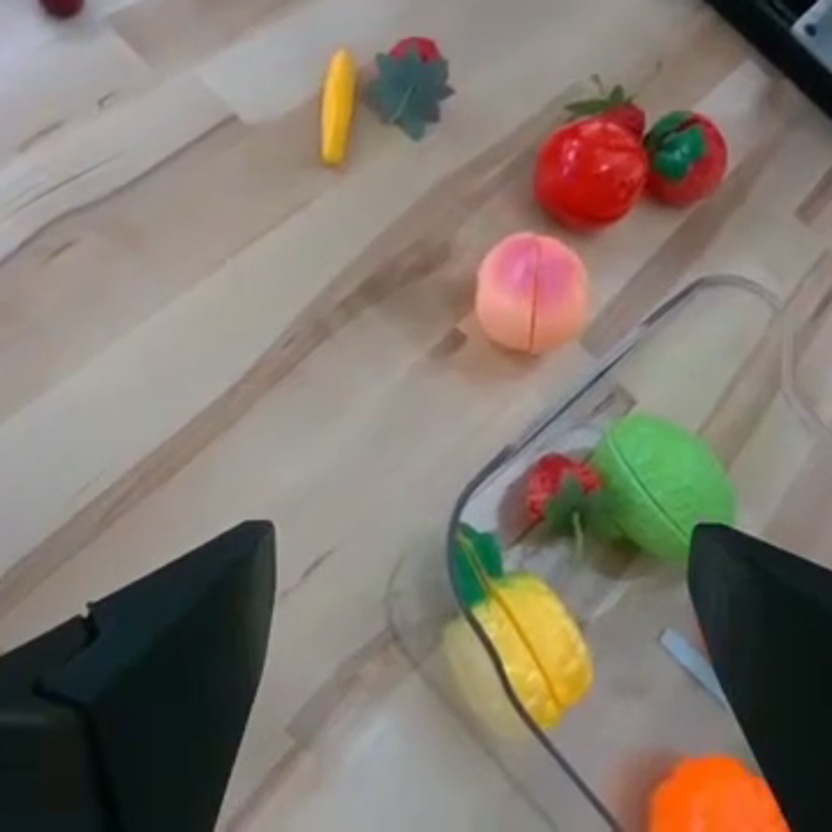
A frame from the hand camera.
**Turned a quarter turn clockwise, would the leafy berry sit above the small strawberry located at 551,491 in the picture?**
yes

**Which direction, right or left as seen in the image, should the leafy berry be nudged to get it closer to the small strawberry located at 551,491?**
right

**Would the leafy berry have a bigger row number than the small strawberry located at 551,491 in an image array where row 0 is the top?**
no

**Turn the image upside down: which of the leafy berry or the small strawberry located at 551,491 would now appear higher?**
the small strawberry

